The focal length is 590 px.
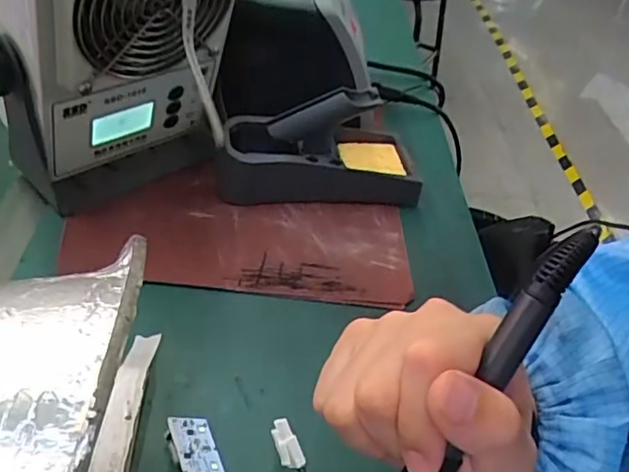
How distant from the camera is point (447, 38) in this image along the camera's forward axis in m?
2.13

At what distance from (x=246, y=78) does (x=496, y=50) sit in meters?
2.35

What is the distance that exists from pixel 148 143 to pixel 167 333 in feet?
0.65

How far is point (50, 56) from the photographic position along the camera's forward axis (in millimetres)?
377

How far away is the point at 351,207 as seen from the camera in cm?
49.9

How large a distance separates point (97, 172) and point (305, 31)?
0.23 metres

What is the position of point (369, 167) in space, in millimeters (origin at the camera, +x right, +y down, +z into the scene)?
(47, -58, 500)

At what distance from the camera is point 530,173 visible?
1.92 m

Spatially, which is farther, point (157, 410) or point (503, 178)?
point (503, 178)

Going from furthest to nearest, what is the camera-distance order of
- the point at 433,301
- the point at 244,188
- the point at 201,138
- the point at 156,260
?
the point at 201,138, the point at 244,188, the point at 156,260, the point at 433,301

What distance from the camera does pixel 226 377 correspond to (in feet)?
1.19

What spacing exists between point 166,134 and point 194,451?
0.30 meters

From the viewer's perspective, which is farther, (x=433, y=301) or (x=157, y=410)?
(x=157, y=410)

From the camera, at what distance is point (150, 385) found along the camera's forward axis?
346mm

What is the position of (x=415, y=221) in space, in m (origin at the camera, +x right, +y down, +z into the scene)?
(0.085, -0.012, 0.495)

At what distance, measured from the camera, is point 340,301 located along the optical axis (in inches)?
16.65

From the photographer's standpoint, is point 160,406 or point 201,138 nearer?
point 160,406

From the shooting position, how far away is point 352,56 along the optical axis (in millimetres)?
567

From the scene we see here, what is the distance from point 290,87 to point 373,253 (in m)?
0.26

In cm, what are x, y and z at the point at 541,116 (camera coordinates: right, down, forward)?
(84.6, -44.4, 219.4)

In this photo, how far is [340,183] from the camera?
1.600 ft

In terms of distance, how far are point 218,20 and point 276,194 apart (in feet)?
0.47

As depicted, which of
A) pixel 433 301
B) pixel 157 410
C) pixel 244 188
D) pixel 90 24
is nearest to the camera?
pixel 433 301
